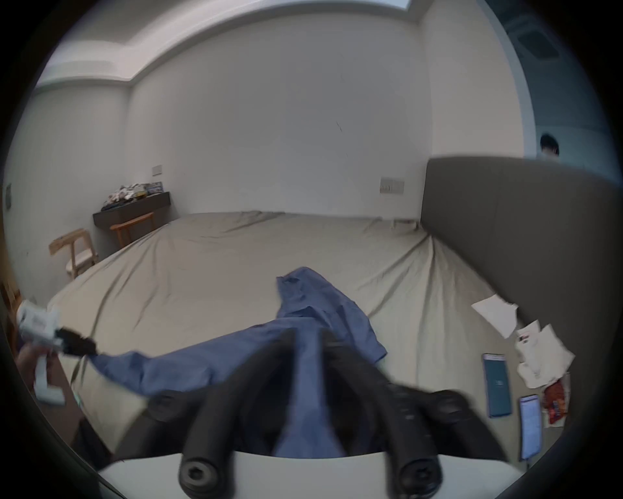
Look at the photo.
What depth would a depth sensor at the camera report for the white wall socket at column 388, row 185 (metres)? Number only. 1.178
